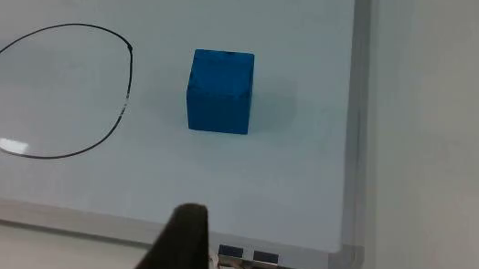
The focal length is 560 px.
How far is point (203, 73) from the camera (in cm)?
44.6
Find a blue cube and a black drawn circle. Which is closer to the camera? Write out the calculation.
Blue cube: at (221, 75), depth ≈ 44.4 cm
Black drawn circle: at (130, 49), depth ≈ 53.7 cm
Compare the depths: 44.4 < 53.7
Closer to the camera: blue cube
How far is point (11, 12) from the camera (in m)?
0.573
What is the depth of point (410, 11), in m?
0.577
